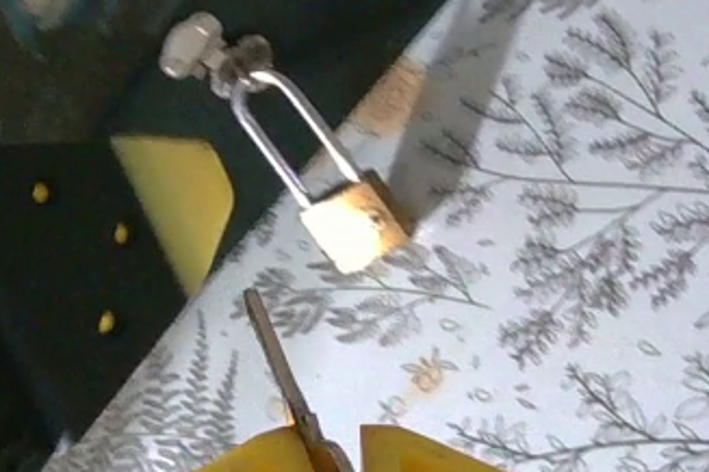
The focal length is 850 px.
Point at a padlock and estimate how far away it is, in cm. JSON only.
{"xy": [356, 224], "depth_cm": 27.1}
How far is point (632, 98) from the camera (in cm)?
23.9
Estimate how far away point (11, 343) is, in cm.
15.1
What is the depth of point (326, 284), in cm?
29.5
